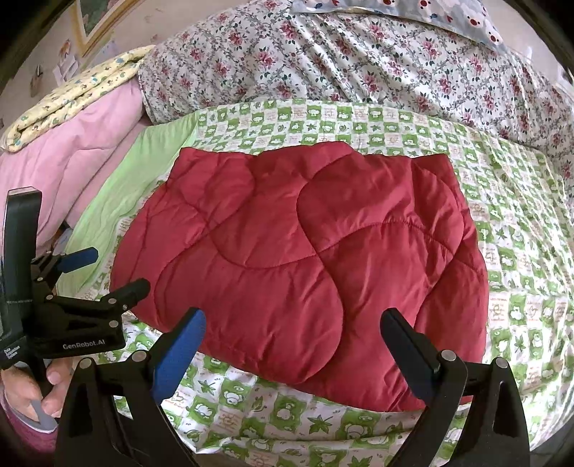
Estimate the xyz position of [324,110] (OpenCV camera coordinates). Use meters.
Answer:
(0.087, -0.355, 0.494)

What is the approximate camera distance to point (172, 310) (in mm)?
201

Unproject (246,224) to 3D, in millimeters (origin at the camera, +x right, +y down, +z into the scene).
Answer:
(-47, -22, 227)

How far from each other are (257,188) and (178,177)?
0.17m

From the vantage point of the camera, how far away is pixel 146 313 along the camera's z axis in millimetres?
221

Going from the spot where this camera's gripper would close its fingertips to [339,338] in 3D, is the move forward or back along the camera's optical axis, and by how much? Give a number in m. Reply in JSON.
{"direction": "forward", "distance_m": 0.027}

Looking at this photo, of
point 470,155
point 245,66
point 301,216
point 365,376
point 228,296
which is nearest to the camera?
point 365,376

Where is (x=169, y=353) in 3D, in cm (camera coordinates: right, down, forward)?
(-4.4, 3.9, 6.5)

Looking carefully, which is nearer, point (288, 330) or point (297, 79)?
point (288, 330)

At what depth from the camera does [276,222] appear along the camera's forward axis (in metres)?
0.22

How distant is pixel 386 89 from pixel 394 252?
0.51 metres

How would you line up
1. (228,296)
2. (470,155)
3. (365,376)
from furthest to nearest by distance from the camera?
(470,155)
(228,296)
(365,376)

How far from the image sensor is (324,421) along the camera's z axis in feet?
0.58

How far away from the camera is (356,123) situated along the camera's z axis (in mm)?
478

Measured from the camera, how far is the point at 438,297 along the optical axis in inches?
6.32

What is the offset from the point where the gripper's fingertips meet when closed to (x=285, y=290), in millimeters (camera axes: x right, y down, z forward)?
(-6, 0, 51)

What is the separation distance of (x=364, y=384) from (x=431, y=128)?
56.2 centimetres

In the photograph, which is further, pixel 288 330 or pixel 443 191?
pixel 443 191

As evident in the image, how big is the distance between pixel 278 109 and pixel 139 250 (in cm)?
49.8

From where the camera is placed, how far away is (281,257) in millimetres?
197

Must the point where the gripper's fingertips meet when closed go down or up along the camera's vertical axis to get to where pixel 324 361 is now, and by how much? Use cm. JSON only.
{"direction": "down", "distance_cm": 5.2}

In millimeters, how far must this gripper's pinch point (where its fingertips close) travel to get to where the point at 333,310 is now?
51

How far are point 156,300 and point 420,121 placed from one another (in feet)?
2.12

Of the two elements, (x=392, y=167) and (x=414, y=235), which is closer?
(x=414, y=235)

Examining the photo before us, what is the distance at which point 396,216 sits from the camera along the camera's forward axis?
0.665 ft

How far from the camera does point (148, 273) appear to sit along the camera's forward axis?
23.2 cm

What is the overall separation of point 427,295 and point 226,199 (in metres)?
0.25
